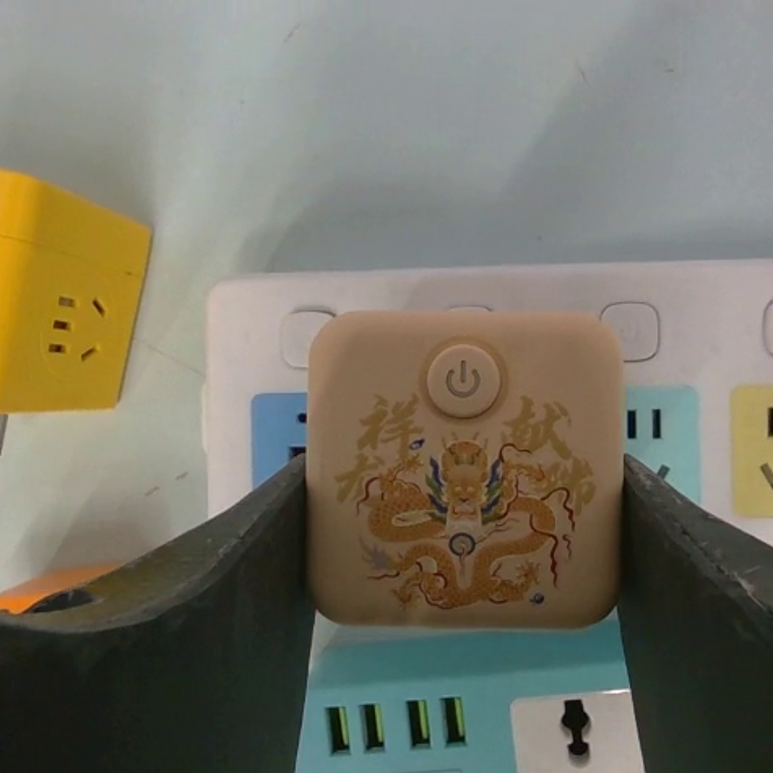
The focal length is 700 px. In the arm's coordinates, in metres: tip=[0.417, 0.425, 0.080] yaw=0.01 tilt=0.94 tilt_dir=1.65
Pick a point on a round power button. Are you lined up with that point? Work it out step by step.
Round power button: at (465, 372)
Where the gripper would land, going straight down: (466, 472)
Gap right in the picture: about 0.003 m
Gap up in the picture: about 0.019 m
Picture right, in the arm's axes = (cos(yaw), sin(yaw)) = (cos(0.01), sin(0.01)) = (1.000, 0.010)
Picture up, in the arm's axes = (-sin(yaw), cos(yaw)) = (-0.010, 1.000)
Move = gap right * picture right + gap up * picture up = 0.003 * (1.000, 0.010) + 0.019 * (-0.010, 1.000) = (0.003, 0.019) m
New position = tip + move = (0.417, 0.425) + (0.003, 0.019) = (0.420, 0.444) m
Length of the move = sqrt(0.003^2 + 0.019^2) = 0.019 m
Lined up (within 0.02 m)? 0.019 < 0.02, so yes
